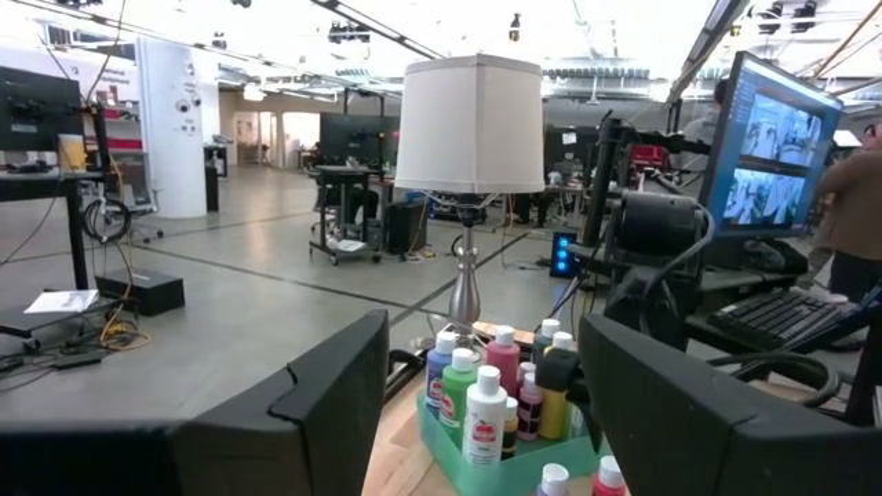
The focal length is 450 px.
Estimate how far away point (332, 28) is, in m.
5.00
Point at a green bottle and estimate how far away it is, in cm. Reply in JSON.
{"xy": [460, 374], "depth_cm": 55.0}
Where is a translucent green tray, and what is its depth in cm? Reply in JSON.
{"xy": [516, 473], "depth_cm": 50.6}
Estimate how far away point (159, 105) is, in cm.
403.3
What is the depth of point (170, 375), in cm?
201.4
